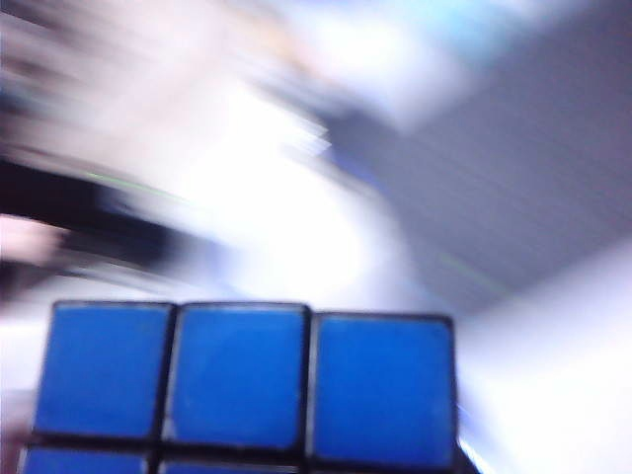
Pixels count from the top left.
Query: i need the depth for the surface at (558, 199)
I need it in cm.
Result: Approx. 30.8 centimetres
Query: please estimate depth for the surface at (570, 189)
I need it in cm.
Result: Approx. 30.6 centimetres
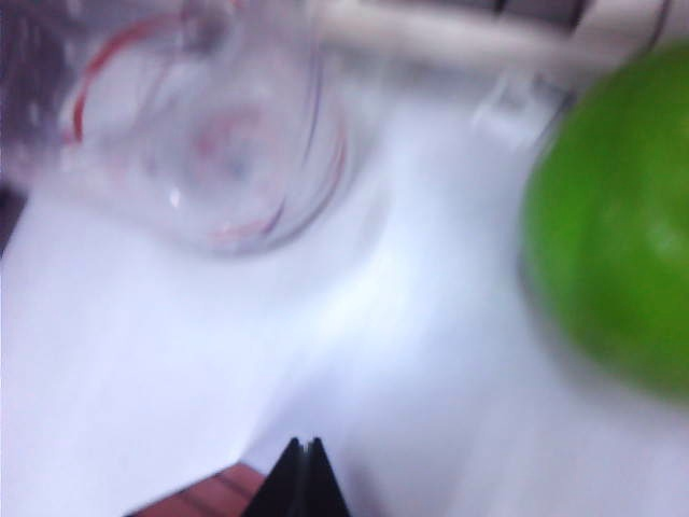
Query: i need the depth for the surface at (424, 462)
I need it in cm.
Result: Approx. 14.0 centimetres
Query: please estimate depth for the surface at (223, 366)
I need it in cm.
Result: Approx. 15.6 centimetres
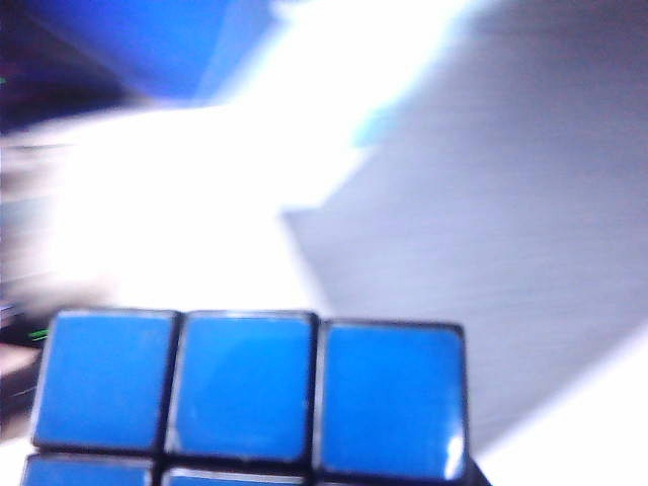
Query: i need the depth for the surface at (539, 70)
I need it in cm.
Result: Approx. 36.0 centimetres
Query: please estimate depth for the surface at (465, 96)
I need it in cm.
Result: Approx. 39.7 centimetres
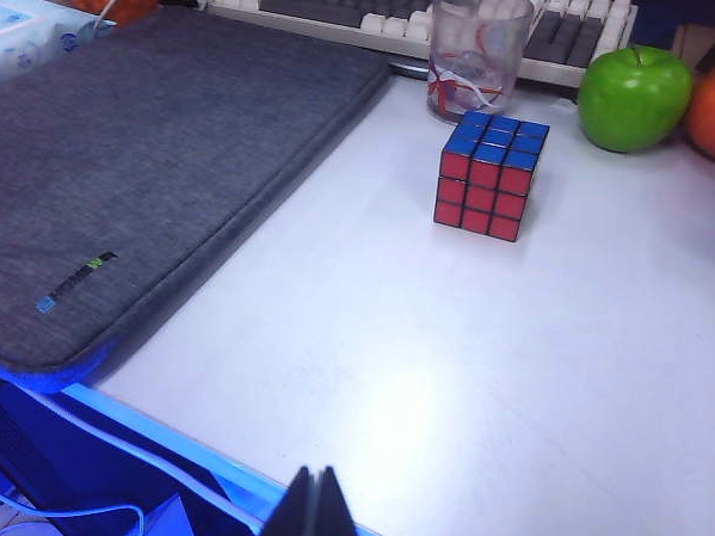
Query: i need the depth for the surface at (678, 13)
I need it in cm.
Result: Approx. 55.4 centimetres
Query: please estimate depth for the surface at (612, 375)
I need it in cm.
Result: Approx. 28.2 centimetres
